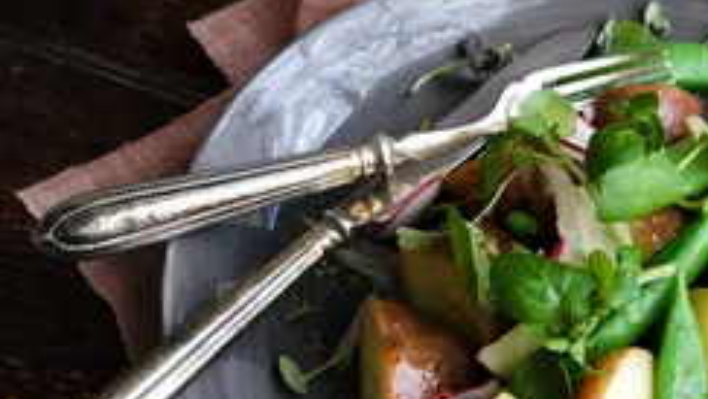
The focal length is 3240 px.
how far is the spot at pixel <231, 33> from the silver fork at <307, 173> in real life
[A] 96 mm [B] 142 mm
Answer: [B]
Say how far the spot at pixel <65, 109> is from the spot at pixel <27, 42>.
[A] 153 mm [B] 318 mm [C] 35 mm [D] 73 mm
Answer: [C]
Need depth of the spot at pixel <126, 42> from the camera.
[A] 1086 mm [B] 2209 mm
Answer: [A]
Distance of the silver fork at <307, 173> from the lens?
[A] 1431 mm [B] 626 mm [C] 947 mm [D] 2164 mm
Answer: [C]
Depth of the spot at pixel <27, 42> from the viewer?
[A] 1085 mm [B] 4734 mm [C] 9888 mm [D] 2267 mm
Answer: [A]
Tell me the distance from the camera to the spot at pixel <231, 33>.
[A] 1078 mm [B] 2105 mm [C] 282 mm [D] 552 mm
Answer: [A]
